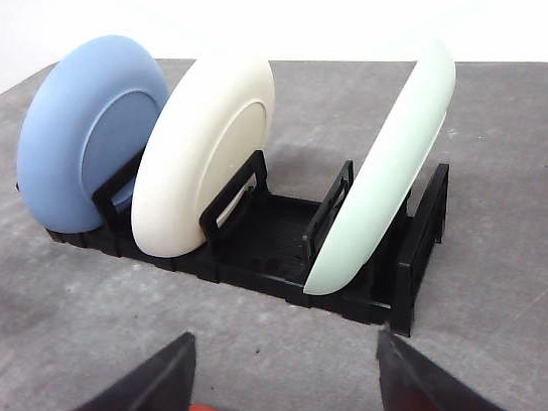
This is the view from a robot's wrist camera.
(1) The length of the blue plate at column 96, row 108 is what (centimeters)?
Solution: 18.6
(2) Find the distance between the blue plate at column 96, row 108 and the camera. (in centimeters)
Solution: 39.3
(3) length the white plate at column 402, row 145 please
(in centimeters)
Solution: 16.6
